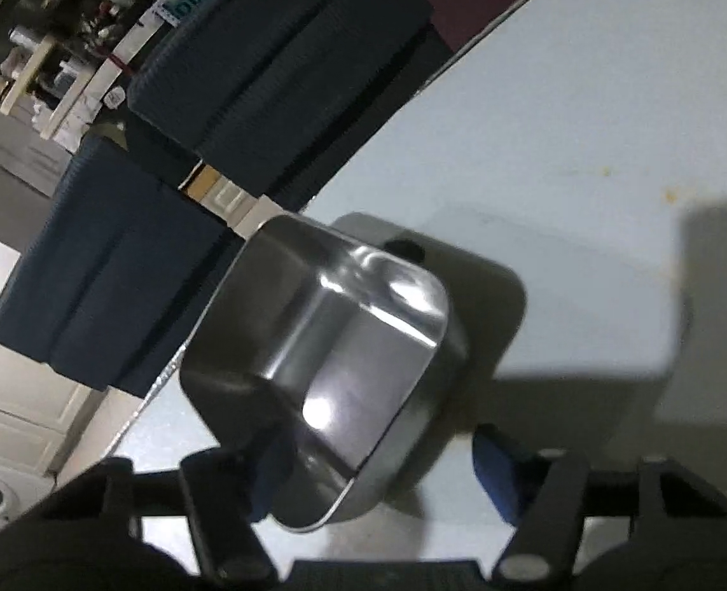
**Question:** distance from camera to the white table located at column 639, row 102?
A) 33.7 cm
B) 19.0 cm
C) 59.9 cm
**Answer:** B)

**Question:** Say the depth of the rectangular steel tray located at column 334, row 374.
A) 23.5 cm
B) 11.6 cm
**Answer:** A)

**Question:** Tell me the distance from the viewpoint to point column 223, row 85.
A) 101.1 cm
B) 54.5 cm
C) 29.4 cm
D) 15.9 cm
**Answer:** B)

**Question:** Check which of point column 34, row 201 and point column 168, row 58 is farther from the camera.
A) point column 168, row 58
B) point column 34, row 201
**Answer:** B)

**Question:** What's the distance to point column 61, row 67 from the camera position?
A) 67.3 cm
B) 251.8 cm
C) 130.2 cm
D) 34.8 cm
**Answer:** C)

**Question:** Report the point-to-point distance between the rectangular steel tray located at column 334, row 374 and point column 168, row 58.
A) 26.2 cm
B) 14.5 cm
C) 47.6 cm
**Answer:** C)

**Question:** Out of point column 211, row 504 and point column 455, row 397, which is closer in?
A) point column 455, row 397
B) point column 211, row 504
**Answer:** B)

